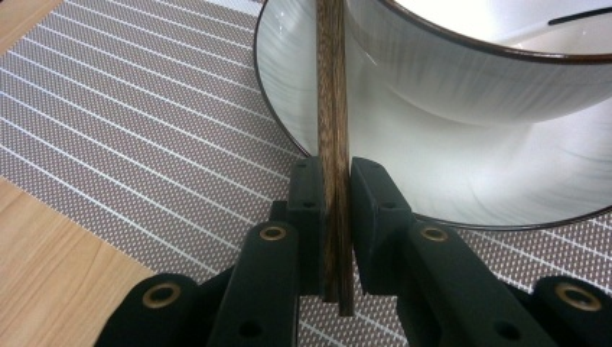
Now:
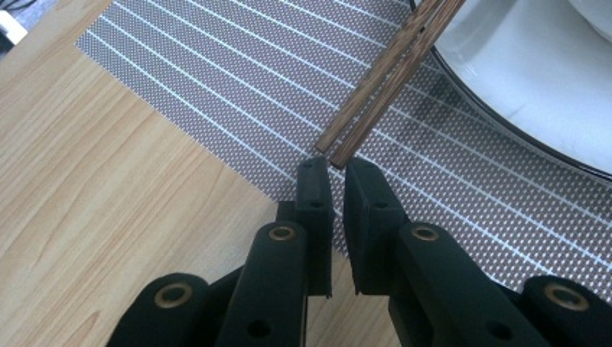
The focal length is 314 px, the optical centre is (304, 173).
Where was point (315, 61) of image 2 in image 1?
[191, 130]
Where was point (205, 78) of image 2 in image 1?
[81, 154]
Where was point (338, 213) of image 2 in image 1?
hidden
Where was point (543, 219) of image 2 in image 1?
hidden
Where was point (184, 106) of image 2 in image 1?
[57, 184]
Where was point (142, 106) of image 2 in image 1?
[8, 188]
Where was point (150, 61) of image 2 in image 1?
[19, 140]
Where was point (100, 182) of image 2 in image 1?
out of view
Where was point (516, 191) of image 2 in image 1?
hidden
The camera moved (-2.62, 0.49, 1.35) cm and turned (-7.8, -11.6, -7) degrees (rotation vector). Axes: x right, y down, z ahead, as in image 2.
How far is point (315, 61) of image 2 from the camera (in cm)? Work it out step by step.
In image 1: (191, 130)
Lens distortion: small
Without the rotation = (191, 130) rotated by (7.8, 11.6, 7) degrees = (265, 79)
Disparity in x = 265 − 315 = -50 px
Pixels from centre = 265 − 304 = -39 px
Depth = (focal length × move right − pixels from centre × move ahead) ÷ disparity = (314 × (-2.62) − (-39) × 1.35) ÷ (-50) = (-822.68 − (-52.65)) ÷ (-50) = -770.03 ÷ (-50) = 15.4 cm
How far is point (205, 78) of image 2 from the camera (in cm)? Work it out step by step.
In image 1: (81, 154)
Lens distortion: small
Without the rotation = (81, 154) rotated by (7.8, 11.6, 7) degrees = (168, 94)
Disparity in x = 168 − 205 = -37 px
Pixels from centre = 168 − 304 = -136 px
Depth = (focal length × move right − pixels from centre × move ahead) ÷ disparity = (314 × (-2.62) − (-136) × 1.35) ÷ (-37) = (-822.68 − (-183.6)) ÷ (-37) = -639.08 ÷ (-37) = 17.3 cm
